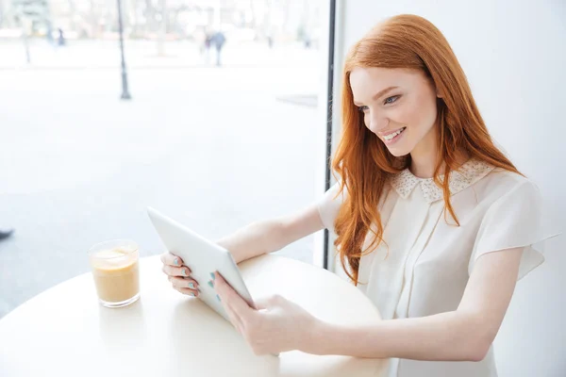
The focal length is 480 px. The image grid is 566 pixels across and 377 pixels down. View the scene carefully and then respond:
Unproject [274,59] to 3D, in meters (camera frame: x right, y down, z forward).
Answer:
(-0.16, -2.54, 9.44)

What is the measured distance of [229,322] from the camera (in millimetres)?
902

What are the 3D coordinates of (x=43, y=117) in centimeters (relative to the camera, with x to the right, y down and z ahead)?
(-279, -83, 558)

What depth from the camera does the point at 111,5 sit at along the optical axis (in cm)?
504

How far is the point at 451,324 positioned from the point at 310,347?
242 mm

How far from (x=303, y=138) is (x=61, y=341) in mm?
4708

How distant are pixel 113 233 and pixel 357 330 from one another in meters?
2.48

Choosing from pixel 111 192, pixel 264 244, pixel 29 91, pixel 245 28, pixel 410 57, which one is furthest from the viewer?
pixel 29 91

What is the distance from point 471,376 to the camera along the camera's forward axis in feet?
3.45

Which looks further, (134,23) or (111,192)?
(134,23)

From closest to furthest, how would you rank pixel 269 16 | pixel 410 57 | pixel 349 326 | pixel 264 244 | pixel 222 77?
pixel 349 326 < pixel 410 57 < pixel 264 244 < pixel 269 16 < pixel 222 77

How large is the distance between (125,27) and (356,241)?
4.45m

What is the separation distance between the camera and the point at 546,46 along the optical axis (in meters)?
1.06

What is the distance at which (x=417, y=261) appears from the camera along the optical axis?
3.37 ft

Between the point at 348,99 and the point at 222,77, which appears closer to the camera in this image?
the point at 348,99

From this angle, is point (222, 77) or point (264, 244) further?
point (222, 77)

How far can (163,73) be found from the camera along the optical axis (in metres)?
8.73

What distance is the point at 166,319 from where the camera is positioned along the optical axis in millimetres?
917

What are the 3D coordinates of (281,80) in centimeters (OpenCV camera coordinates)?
(-3, -198, 876)

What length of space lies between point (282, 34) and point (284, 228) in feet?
18.2

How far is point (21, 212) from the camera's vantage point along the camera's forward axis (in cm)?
321

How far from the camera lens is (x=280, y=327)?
2.42 ft

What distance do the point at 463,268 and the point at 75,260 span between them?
7.31 feet
